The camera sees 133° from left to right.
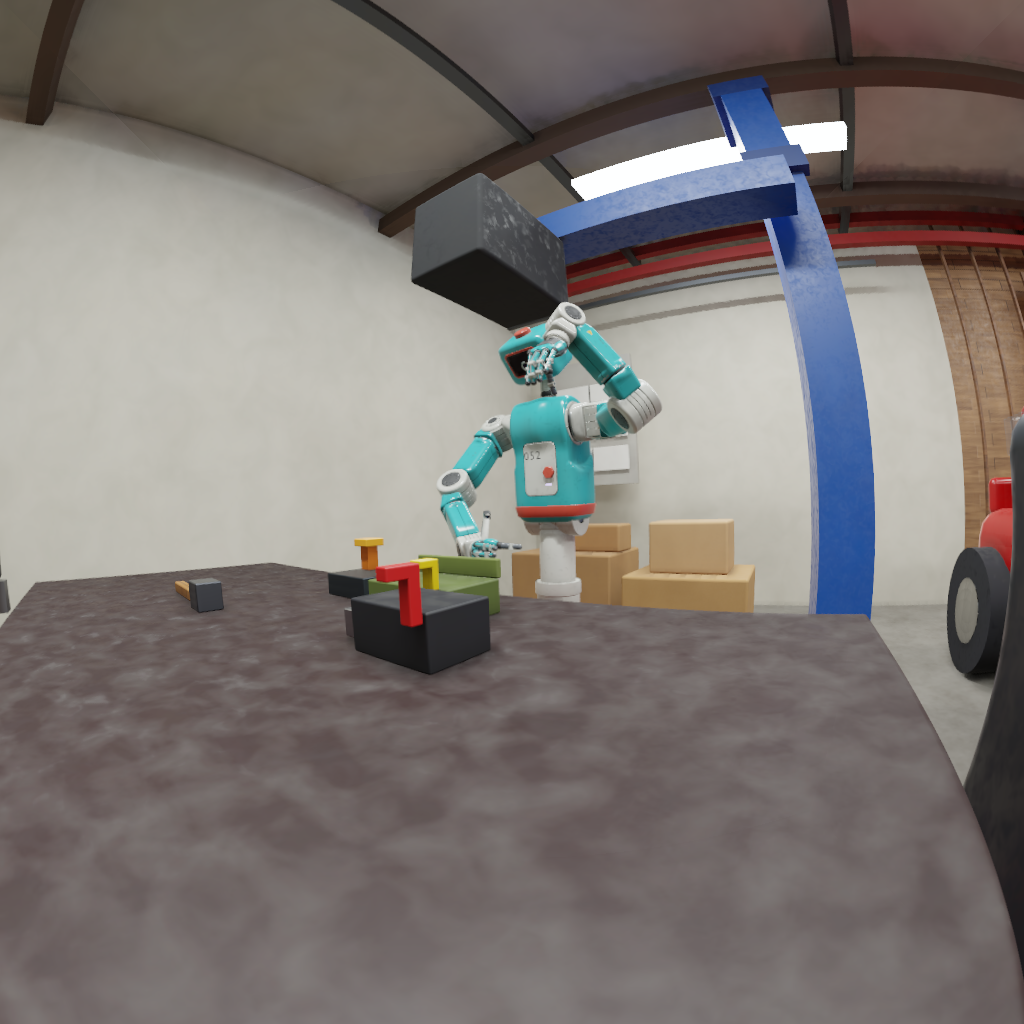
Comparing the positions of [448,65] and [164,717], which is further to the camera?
[448,65]

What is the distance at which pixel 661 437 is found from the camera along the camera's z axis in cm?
460.8

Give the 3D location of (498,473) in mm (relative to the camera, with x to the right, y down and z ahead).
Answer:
(-152, -434, 4949)

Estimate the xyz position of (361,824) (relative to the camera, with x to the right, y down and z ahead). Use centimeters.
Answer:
(-7.8, 16.3, 18.0)

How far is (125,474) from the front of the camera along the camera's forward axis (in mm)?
1891

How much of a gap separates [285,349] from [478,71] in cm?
243.7

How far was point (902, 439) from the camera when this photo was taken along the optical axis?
3.08 metres

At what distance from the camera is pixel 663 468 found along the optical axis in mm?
4608

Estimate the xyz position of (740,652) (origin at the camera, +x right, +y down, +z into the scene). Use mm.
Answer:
(246, 152, 415)

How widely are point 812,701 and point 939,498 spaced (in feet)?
15.47

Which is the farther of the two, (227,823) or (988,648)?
(988,648)

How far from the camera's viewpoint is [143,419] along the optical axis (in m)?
1.97

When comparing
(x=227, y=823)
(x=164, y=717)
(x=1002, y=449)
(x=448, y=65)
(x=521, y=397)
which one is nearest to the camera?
(x=227, y=823)

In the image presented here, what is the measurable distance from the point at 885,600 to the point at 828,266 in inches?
138.84

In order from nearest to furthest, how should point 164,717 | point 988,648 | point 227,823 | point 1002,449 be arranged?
point 227,823
point 164,717
point 988,648
point 1002,449

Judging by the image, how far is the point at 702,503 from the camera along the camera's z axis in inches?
171.92

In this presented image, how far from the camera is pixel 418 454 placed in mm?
3946

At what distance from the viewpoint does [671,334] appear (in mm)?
4469

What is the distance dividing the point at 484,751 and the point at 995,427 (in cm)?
537.0

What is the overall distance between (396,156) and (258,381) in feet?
7.08

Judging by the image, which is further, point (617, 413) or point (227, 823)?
point (617, 413)

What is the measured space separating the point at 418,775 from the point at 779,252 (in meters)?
2.35

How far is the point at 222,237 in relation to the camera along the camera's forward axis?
2.25 meters
